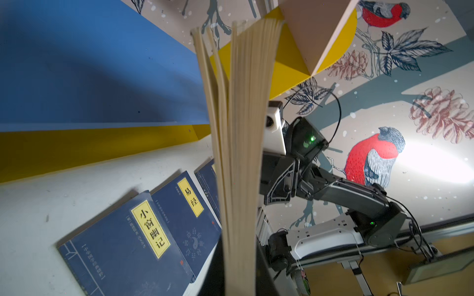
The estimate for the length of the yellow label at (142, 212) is 92 mm.
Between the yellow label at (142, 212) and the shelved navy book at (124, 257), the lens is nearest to the shelved navy book.
